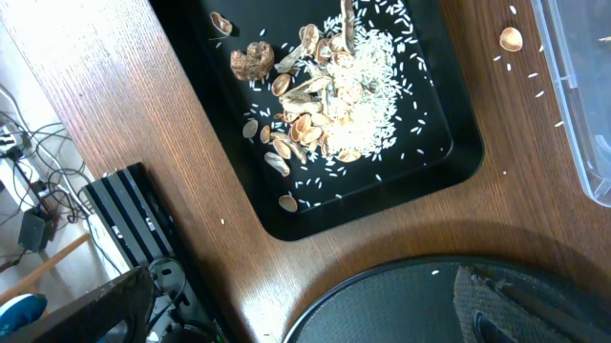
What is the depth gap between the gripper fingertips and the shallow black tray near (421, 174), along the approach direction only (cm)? approximately 17.7 centimeters
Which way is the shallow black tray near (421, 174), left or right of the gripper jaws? right
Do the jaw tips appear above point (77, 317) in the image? yes
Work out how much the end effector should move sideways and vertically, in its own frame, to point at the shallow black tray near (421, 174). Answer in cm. 10.3 centimeters right, 5.2 centimeters down
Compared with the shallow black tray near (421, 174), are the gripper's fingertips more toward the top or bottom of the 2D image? bottom
